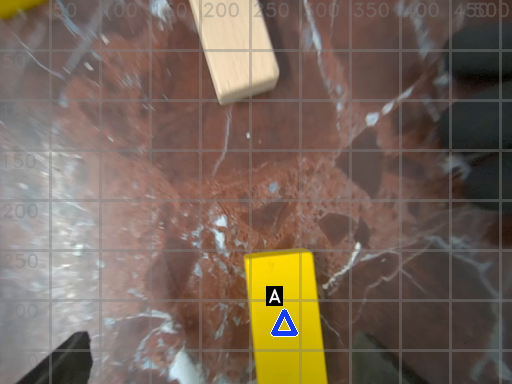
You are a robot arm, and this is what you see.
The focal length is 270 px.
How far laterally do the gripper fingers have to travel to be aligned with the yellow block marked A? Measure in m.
It comes to 0.027m right.
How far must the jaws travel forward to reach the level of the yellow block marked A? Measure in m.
About 0.017m along the axis.
